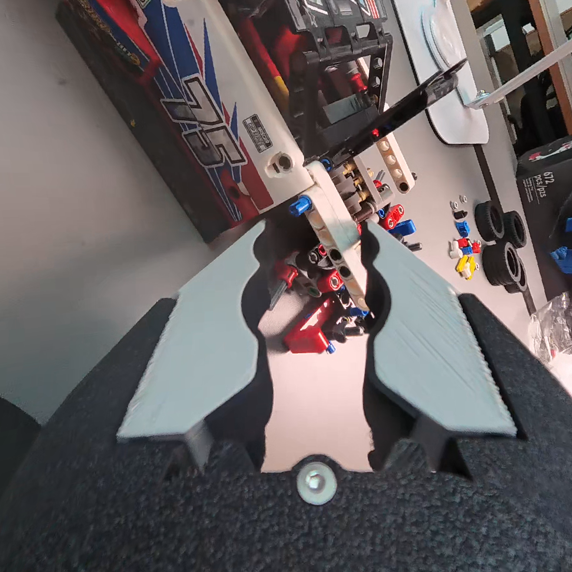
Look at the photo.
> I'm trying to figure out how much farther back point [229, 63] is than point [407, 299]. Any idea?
About 2.4 cm
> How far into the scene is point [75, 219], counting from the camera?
About 12.4 cm
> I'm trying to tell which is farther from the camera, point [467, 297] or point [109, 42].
Point [109, 42]
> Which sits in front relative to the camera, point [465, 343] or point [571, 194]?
Point [465, 343]
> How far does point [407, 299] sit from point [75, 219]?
About 11.1 cm
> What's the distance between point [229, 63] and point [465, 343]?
About 11.3 cm
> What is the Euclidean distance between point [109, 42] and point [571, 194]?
About 53.1 cm
